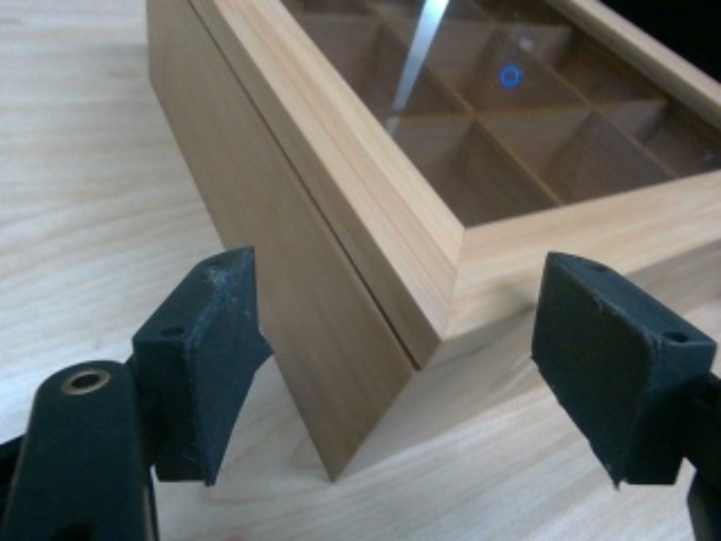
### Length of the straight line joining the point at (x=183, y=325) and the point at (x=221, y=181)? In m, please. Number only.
0.126

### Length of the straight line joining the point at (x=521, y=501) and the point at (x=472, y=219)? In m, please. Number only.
0.100

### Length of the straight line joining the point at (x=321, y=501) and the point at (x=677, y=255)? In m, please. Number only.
0.120

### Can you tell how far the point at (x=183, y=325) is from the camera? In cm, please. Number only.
7.1

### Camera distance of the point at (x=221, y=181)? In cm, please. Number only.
18.7

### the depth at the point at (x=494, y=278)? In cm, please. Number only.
9.5

